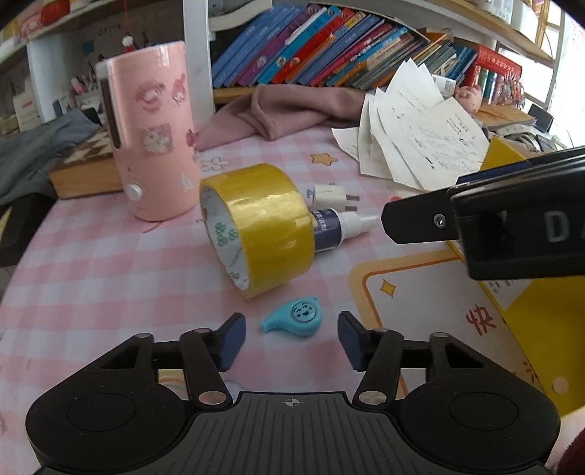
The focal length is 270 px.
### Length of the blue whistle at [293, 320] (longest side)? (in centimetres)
Estimated 4.0 cm.

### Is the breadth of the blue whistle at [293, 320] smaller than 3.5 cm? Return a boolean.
true

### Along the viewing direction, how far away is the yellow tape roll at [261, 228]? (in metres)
Roughly 0.139 m from the viewpoint.

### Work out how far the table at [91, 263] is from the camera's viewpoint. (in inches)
Estimated at 7.9 in.

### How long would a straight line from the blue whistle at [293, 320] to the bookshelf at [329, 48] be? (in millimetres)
Straight line: 538 mm.

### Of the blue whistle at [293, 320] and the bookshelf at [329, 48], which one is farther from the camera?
The bookshelf is further away.

